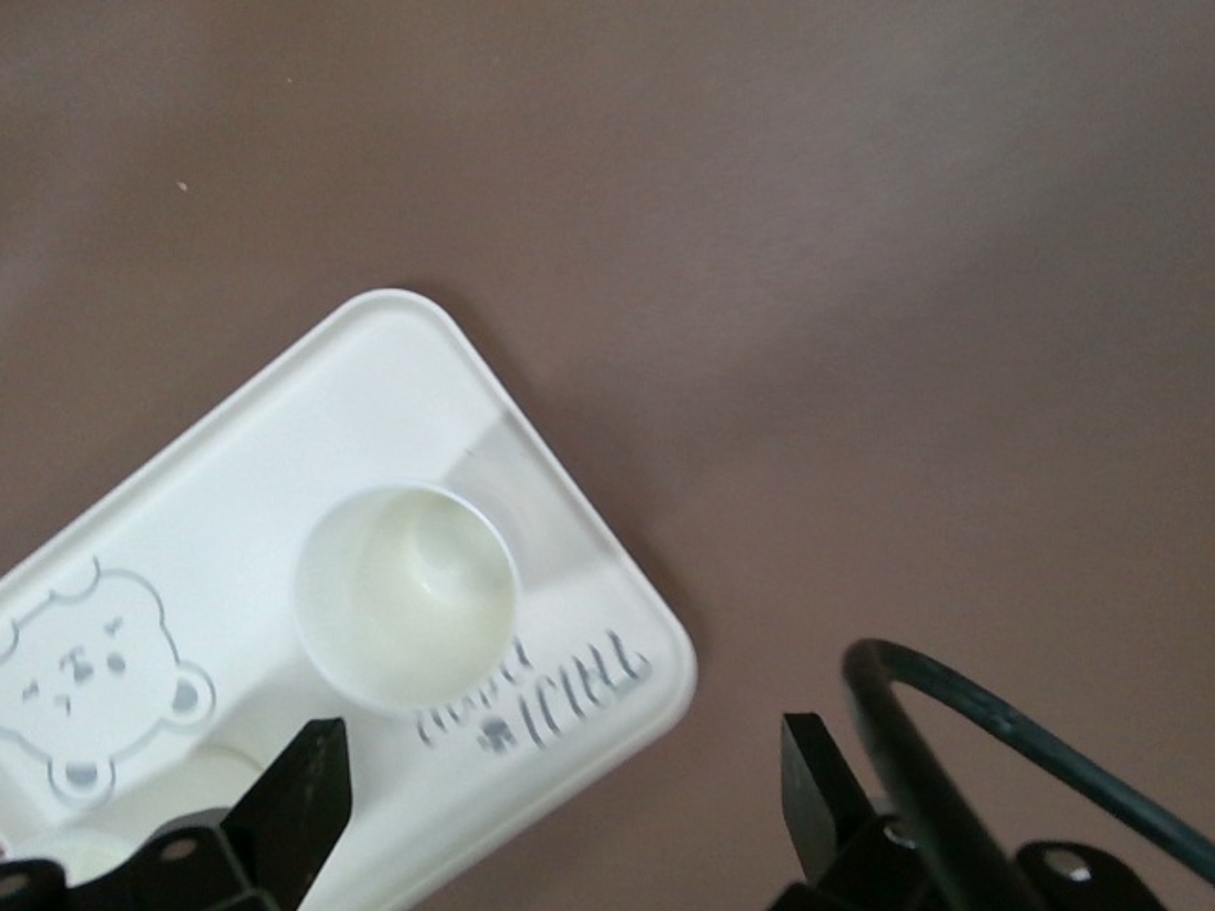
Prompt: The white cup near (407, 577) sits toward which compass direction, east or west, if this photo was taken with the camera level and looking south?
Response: east

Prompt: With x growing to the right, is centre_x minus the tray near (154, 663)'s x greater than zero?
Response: yes

